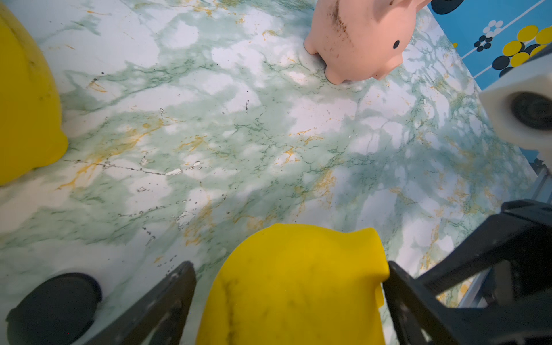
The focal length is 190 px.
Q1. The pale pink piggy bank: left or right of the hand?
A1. Right

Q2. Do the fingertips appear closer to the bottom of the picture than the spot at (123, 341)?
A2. Nope

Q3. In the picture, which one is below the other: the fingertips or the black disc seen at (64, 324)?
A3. The black disc seen at (64, 324)

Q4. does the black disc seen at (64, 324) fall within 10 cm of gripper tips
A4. Nope

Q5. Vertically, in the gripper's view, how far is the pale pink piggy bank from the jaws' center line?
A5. 10.6 cm up

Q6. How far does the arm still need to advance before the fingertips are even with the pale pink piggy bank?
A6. 16.5 cm

